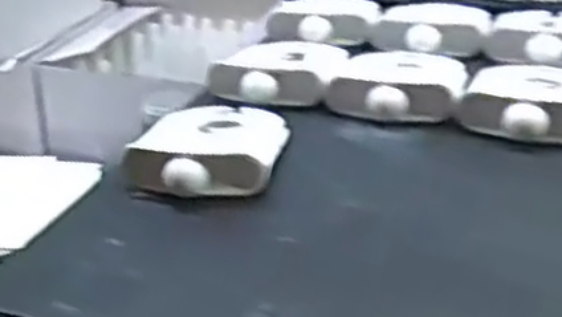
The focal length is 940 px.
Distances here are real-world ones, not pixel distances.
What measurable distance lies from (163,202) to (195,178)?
0.015 m

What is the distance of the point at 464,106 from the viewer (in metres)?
0.416

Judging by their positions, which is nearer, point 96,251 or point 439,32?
point 96,251

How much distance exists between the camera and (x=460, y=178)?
0.378m

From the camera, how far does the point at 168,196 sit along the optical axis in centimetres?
35.8

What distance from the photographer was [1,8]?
843 mm

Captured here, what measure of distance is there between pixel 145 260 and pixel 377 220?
88mm

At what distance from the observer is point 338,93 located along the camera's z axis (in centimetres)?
42.9

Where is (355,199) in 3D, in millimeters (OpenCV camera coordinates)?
(28, 16, 365)

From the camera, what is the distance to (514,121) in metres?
0.397

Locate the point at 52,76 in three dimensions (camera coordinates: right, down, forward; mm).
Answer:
(-217, -78, 875)

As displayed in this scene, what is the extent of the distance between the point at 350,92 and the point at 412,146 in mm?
42

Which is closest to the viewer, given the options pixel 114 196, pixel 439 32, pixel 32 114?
pixel 114 196

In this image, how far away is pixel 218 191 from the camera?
360 mm

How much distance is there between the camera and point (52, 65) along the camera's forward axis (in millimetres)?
872

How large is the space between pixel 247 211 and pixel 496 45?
0.194 metres

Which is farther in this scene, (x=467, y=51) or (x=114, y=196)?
(x=467, y=51)

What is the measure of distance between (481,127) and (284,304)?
0.492ft

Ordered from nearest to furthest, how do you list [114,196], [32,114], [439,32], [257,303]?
1. [257,303]
2. [114,196]
3. [439,32]
4. [32,114]

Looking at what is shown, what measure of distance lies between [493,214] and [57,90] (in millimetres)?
604

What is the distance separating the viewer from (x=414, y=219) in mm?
353

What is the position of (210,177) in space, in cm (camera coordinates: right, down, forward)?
(-2.7, 0.7, 35.8)
